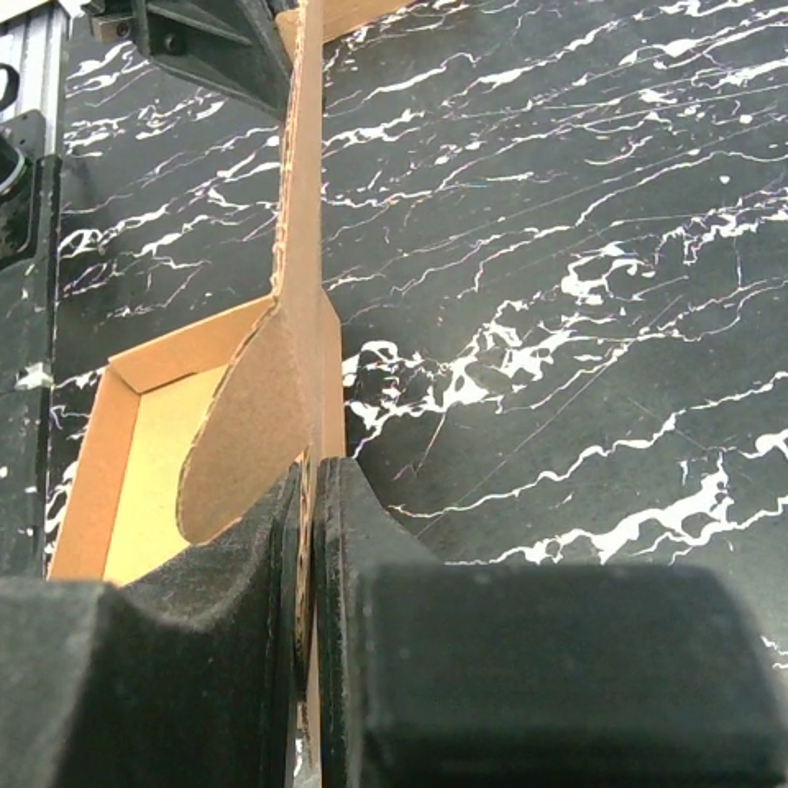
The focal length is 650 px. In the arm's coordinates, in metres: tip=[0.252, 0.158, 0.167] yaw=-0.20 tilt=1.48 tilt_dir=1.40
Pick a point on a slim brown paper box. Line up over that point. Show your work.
Slim brown paper box: pixel (142, 485)
Spot straight below the gripper: (421, 633)
Error right in the image: about -0.138 m
Error up in the image: about 0.080 m
Image right, in the arm's axes = (cos(yaw), sin(yaw)) = (cos(-0.20), sin(-0.20)) = (0.980, -0.199)
Image up, in the arm's axes = (-sin(yaw), cos(yaw)) = (0.199, 0.980)
Move = error right * image right + error up * image up = -0.138 * (0.980, -0.199) + 0.080 * (0.199, 0.980) = (-0.119, 0.106) m
New position = tip + move = (0.252, 0.158) + (-0.119, 0.106) = (0.133, 0.264) m
Distance to move = sqrt((-0.119)^2 + 0.106^2) = 0.159 m
Lined up before the move (within 0.02 m)? 0.159 >= 0.02, so no
